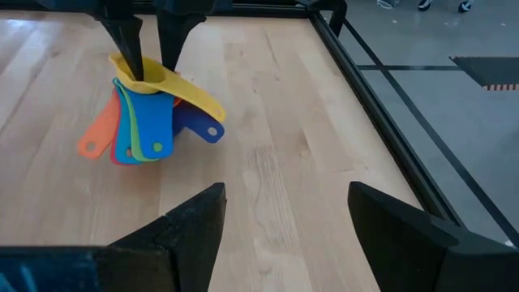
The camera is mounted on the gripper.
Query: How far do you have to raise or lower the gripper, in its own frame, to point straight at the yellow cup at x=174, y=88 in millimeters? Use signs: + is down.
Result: -18
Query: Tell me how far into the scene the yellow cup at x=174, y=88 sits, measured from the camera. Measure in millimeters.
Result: 276
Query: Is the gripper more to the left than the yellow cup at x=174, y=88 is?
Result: No.
